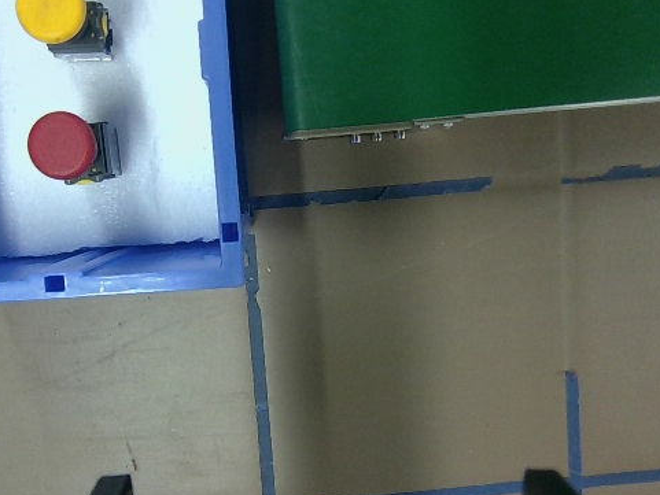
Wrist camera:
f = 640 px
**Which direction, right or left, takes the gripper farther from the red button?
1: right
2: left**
1

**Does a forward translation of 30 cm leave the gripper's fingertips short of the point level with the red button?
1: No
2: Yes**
1

